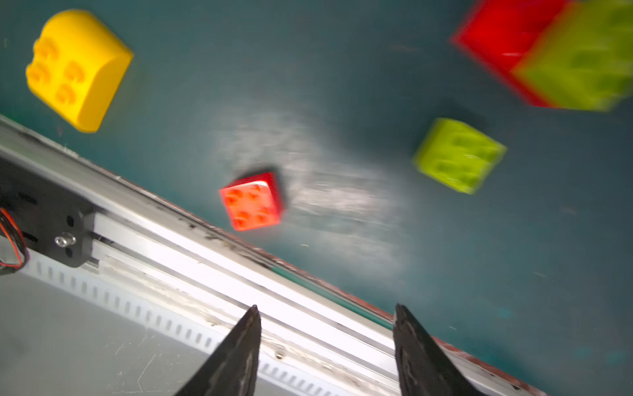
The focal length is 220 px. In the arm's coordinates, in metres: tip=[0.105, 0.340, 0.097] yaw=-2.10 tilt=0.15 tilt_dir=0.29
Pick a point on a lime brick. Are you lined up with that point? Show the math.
Lime brick: at (577, 68)
Where the gripper would land: (333, 223)
Gap right in the picture ~ 0.104 m
Gap up in the picture ~ 0.096 m
Picture right, in the arm's axes = (cos(yaw), sin(yaw)) = (cos(-2.10), sin(-2.10)) = (-0.505, -0.863)
Picture up, in the arm's axes = (-sin(yaw), cos(yaw)) = (0.863, -0.505)
Move = gap right * picture right + gap up * picture up = 0.104 * (-0.505, -0.863) + 0.096 * (0.863, -0.505) = (0.030, -0.138) m
Target = tip + move = (0.105, 0.340) + (0.030, -0.138) = (0.135, 0.202) m
Distance to move = sqrt(0.030**2 + (-0.138)**2) = 0.141 m
Lined up (within 0.02 m)? 0.141 >= 0.02, so no
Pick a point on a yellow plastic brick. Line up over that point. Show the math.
Yellow plastic brick: at (458, 154)
Where the gripper would land: (333, 223)
Gap right in the picture ~ 0.075 m
Gap up in the picture ~ 0.056 m
Picture right, in the arm's axes = (cos(yaw), sin(yaw)) = (cos(-2.10), sin(-2.10)) = (-0.505, -0.863)
Picture up, in the arm's axes = (-sin(yaw), cos(yaw)) = (0.863, -0.505)
Move = gap right * picture right + gap up * picture up = 0.075 * (-0.505, -0.863) + 0.056 * (0.863, -0.505) = (0.010, -0.093) m
Target = tip + move = (0.105, 0.340) + (0.010, -0.093) = (0.115, 0.247) m
Distance to move = sqrt(0.010**2 + (-0.093)**2) = 0.094 m
Lined up before moving (within 0.02 m)? 0.094 >= 0.02, so no
